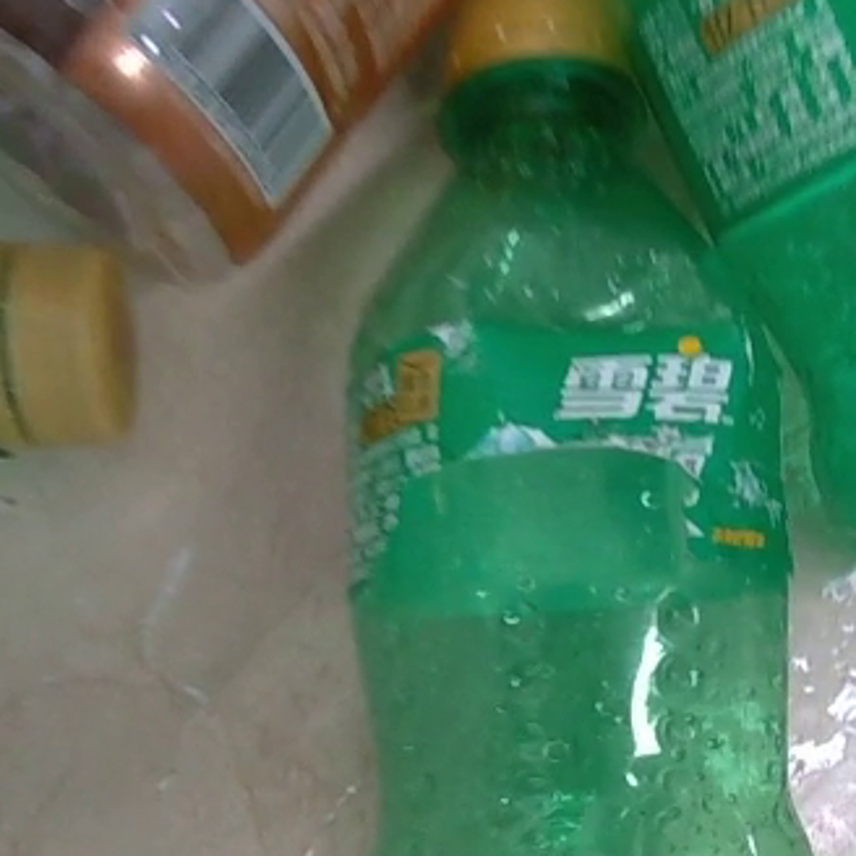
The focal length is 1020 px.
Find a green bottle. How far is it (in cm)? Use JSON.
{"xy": [575, 739], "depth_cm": 12.2}
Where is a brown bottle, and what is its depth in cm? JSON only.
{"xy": [236, 61], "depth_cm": 11.8}
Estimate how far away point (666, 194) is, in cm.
14.8
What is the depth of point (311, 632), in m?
0.173
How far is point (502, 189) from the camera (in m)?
0.142
